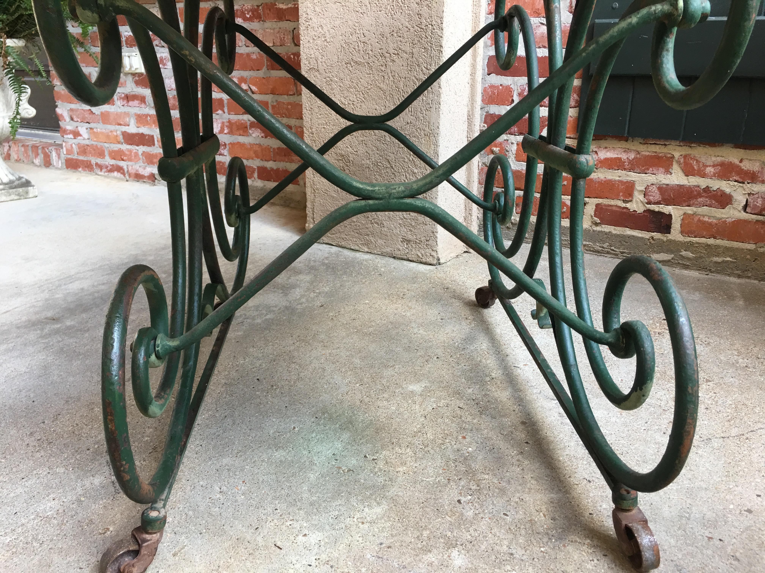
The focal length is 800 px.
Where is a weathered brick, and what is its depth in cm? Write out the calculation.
Pixel: (687, 196)
Edges: (645, 192), (732, 199)
Size in pixels = √((732 − 645)² + (199 − 192)²) = 87 px
Actual size ≈ 18.5 cm
Distance = focal length × actual size / size in pixels = 800 × 18.5 / 87 = 170.1 cm
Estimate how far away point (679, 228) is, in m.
1.73
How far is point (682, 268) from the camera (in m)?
1.75
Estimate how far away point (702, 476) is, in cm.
114.2
